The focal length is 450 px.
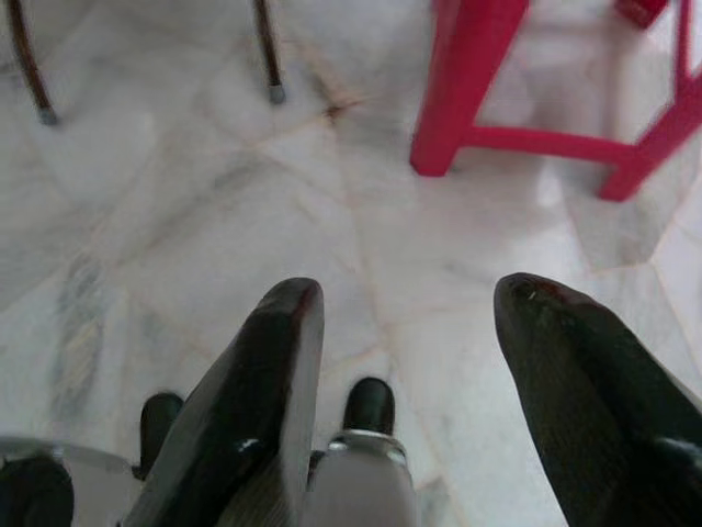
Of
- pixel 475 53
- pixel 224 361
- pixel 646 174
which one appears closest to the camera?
pixel 224 361

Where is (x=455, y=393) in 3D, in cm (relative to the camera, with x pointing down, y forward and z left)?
(20.0, 66.3, -16.0)

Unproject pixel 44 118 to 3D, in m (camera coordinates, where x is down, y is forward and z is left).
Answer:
(-0.264, 0.835, 0.570)

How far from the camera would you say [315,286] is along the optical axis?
0.093 metres

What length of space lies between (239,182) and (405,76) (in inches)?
13.45

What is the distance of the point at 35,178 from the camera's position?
0.805 m

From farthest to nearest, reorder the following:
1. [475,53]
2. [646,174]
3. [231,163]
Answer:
[231,163]
[646,174]
[475,53]

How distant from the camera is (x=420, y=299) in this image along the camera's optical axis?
0.691 m

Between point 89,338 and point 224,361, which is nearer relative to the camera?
point 224,361

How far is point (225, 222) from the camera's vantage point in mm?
737

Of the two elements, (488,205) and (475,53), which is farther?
(488,205)

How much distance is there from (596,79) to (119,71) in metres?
0.890

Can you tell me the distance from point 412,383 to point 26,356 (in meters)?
0.624

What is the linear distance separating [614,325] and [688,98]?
1.958ft

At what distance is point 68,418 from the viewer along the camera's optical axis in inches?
27.84

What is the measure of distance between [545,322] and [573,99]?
0.850 m

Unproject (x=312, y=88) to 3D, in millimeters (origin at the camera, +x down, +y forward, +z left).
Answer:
(-297, 777, 64)

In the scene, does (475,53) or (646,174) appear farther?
(646,174)

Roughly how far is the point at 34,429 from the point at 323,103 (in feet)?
2.319

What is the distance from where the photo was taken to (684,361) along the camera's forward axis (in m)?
0.667

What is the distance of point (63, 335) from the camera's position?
2.383 feet

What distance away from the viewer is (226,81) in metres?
0.810

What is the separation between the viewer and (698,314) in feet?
2.215
